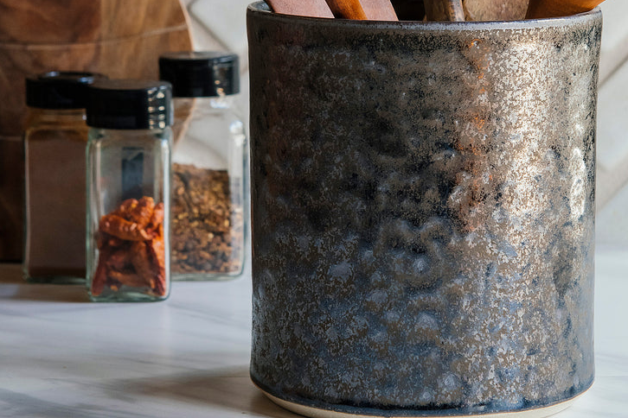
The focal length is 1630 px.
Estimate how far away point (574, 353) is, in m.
0.64
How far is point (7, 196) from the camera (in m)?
0.90
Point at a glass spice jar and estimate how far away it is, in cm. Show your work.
Pixel: (208, 165)
Endpoints: (202, 51), (211, 279)
Apparent size = sqrt((211 - 202)**2 + (279 - 51)**2) = 228 px
Actual size ~ 12.1 cm
Distance from the camera = focal length * actual size / apparent size = 1630 * 12.1 / 228 = 86.5 cm
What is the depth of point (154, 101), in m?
0.79
